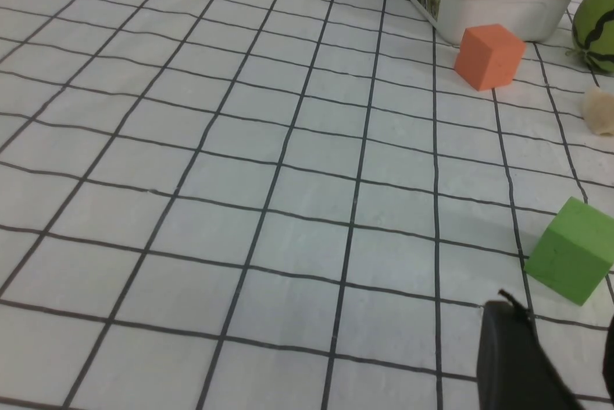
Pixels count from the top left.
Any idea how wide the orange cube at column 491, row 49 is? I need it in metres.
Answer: About 0.047 metres, judging by the image.
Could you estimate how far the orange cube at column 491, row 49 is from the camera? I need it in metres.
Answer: The orange cube at column 491, row 49 sits about 0.378 metres away.
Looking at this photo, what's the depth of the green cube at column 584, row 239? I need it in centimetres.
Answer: Depth: 25.6 centimetres.
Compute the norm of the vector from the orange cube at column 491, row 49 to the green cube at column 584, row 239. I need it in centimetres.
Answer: Around 17.8 centimetres.
